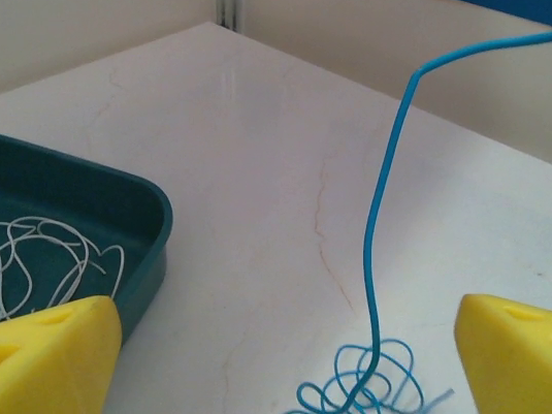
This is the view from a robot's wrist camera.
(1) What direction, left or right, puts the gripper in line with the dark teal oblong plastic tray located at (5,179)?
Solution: left
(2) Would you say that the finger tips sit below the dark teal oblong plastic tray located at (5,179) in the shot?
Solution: yes
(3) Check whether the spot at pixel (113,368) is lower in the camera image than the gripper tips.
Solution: yes
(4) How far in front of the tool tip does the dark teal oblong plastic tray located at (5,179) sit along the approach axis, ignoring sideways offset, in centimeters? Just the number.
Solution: 24.0
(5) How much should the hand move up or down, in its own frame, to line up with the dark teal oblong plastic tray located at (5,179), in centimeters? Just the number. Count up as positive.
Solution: -9.0
